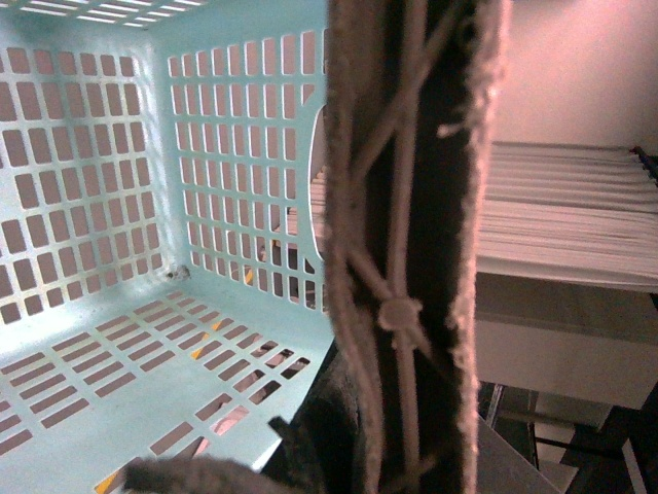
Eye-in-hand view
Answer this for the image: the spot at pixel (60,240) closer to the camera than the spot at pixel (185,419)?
nope

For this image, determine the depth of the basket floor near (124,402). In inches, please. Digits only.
9.9

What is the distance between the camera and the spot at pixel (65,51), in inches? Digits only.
10.2

